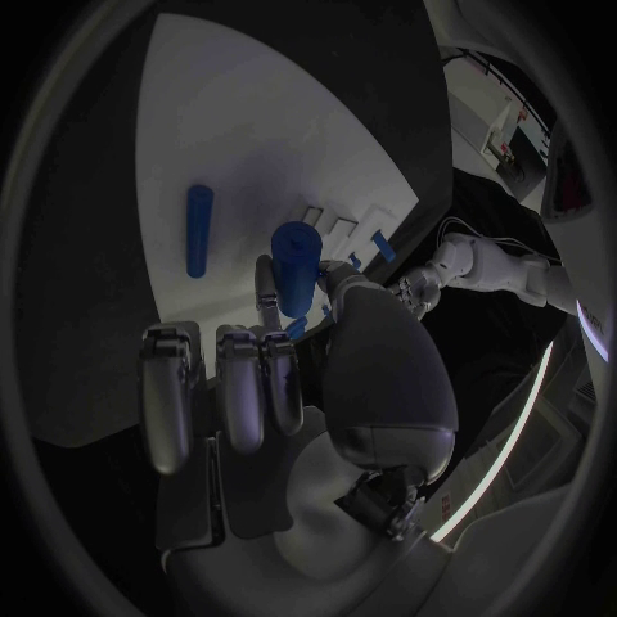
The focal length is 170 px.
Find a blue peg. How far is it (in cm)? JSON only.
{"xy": [198, 229], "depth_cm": 7.9}
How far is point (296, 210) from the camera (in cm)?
12.8
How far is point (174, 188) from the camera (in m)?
0.066
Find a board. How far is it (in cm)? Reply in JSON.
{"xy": [271, 116], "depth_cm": 6.8}
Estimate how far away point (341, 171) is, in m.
0.120
